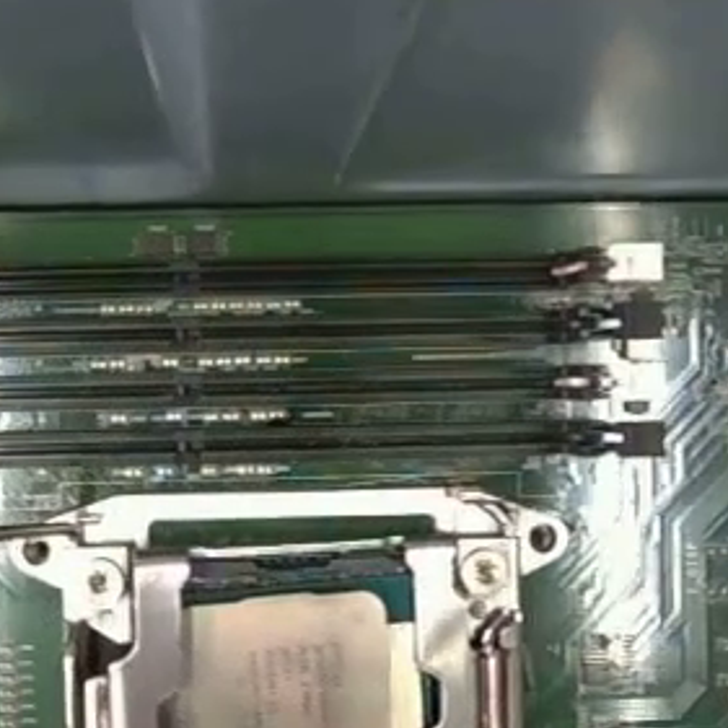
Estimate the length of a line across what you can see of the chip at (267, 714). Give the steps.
Physical size ≈ 3.7 cm
Endpoints: (187, 718), (392, 709)
Size in pixels = √((392 − 187)² + (718 − 709)²) = 205 px
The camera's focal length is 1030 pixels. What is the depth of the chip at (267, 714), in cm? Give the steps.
Depth = focal length × physical size / size in pixels = 1030 × 3.7 / 205 = 18.6 cm
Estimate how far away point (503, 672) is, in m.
0.188
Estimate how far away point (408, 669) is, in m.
0.186
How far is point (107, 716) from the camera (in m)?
0.180
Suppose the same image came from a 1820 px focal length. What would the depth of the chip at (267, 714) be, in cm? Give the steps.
Depth = focal length × physical size / size in pixels = 1820 × 3.7 / 205 = 32.8 cm
